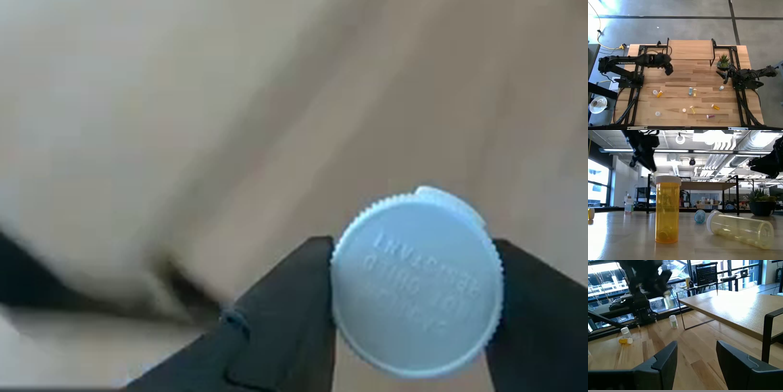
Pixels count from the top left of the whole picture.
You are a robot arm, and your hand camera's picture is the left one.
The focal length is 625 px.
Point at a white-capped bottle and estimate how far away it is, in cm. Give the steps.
Location: (414, 286)
Edges: (417, 189), (417, 377)
Apparent size = 377 − 189 = 188 px
Physical size ≈ 2.8 cm
Distance = focal length × physical size / apparent size = 625 × 2.8 / 188 = 9.3 cm
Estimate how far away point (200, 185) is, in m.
0.301
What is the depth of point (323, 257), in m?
0.094
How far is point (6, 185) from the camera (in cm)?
30.5
